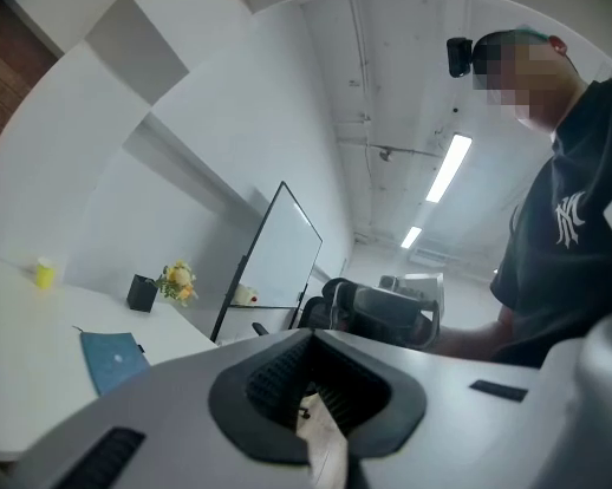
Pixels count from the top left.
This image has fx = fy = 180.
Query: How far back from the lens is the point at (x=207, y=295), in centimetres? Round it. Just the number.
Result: 122
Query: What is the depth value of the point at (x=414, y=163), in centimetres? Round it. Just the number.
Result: 243
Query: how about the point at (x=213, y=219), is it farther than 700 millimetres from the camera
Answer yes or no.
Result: Yes.
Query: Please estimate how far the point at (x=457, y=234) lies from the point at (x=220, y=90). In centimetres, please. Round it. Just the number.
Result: 516
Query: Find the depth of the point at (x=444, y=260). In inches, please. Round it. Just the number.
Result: 189
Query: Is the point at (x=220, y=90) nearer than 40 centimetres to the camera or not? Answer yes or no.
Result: No.
